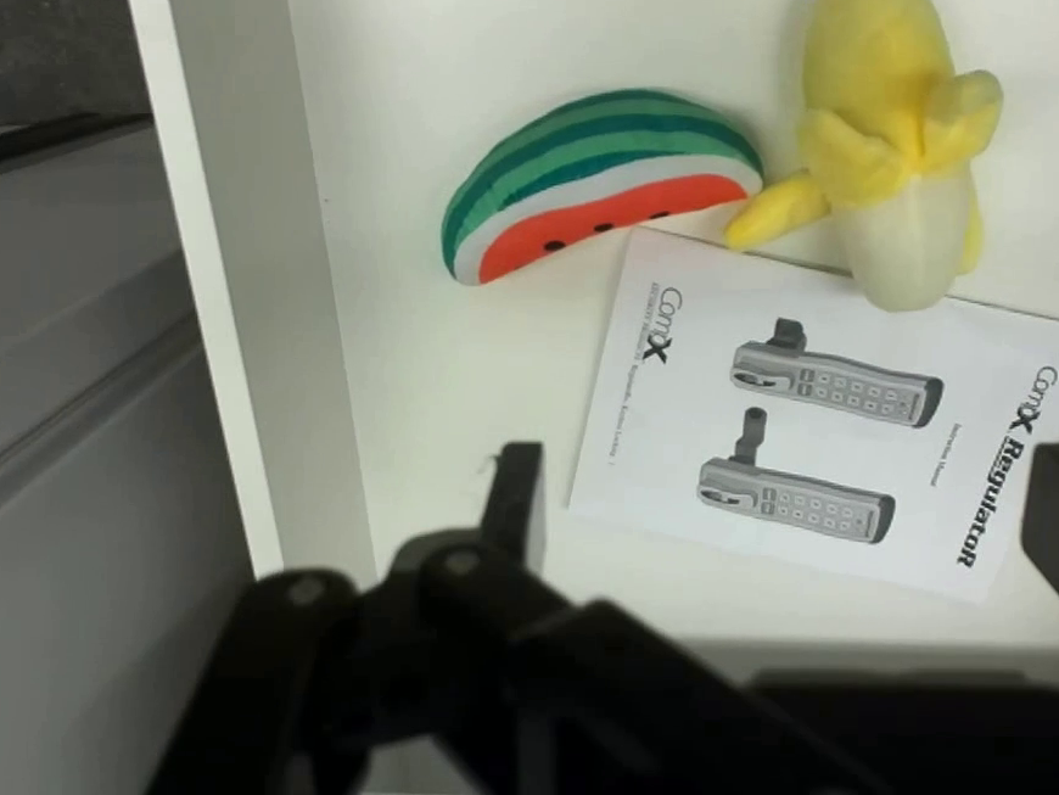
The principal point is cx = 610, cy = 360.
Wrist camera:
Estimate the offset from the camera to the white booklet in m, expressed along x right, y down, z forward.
[0.107, 0.027, 0.418]
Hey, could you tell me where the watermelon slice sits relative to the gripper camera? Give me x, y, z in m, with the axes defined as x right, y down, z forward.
[-0.001, -0.067, 0.330]
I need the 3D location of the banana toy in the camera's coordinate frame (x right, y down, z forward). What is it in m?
[0.098, -0.079, 0.318]
